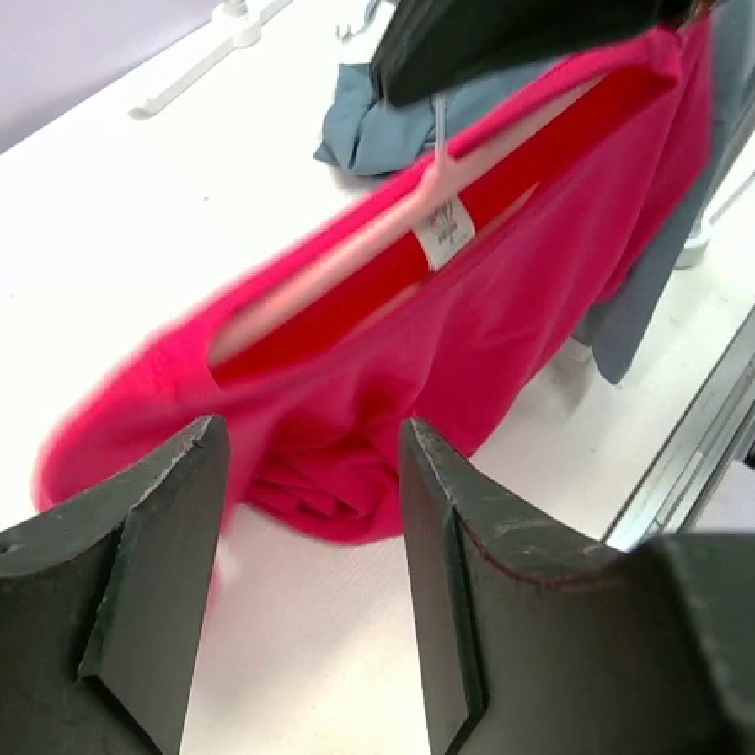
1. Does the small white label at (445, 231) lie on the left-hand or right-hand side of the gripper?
Right
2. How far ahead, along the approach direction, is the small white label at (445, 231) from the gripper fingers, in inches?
Approximately 4.1 inches
